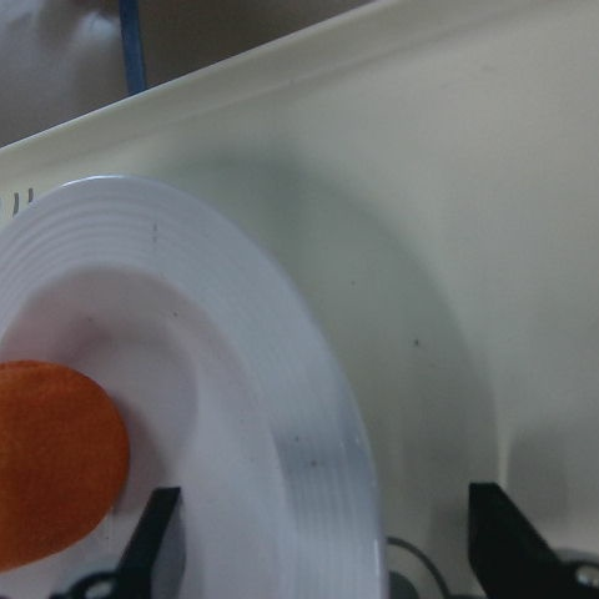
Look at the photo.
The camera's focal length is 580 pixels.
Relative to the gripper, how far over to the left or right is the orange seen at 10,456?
Left: 3.8 inches
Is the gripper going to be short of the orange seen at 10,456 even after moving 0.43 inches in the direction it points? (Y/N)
Y
